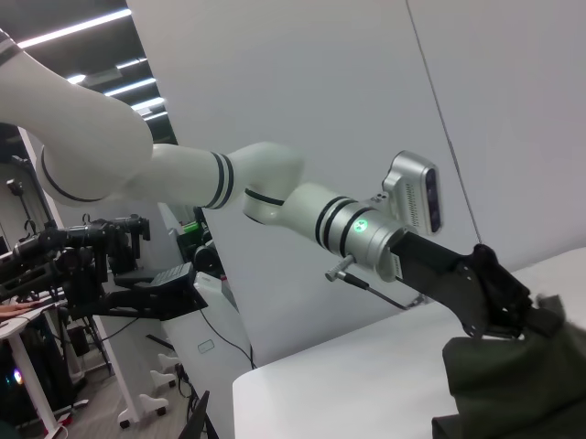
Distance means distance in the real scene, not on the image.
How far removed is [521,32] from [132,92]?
4886 mm

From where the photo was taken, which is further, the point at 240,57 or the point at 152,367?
the point at 152,367

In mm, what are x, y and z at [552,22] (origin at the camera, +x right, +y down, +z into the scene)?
(400, -315, 882)

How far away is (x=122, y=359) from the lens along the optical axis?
273.7cm

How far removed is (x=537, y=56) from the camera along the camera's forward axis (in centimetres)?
88.6

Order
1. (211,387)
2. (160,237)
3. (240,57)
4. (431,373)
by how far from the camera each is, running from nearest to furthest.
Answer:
1. (431,373)
2. (240,57)
3. (211,387)
4. (160,237)

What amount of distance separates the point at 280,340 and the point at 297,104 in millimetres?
368

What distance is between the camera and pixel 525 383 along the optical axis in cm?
43.4

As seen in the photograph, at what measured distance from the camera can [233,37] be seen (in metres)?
0.821

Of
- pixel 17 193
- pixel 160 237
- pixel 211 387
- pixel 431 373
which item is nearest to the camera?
pixel 431 373

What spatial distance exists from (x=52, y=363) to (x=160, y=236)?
1.203 m

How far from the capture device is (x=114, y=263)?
1.819 m

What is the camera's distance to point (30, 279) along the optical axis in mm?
1539

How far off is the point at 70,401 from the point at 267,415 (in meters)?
3.116

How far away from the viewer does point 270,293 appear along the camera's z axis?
86.8cm

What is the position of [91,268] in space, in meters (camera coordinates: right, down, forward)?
(-0.587, 0.131, 1.580)

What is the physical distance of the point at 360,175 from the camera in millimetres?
868

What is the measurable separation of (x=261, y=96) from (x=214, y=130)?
0.285 feet

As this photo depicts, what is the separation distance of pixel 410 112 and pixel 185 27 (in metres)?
0.361

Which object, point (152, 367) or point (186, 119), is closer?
point (186, 119)

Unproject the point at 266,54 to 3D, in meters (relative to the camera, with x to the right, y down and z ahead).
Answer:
(-0.047, -0.250, 0.830)

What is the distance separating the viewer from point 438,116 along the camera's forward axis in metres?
0.875

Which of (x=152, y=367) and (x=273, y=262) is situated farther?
(x=152, y=367)
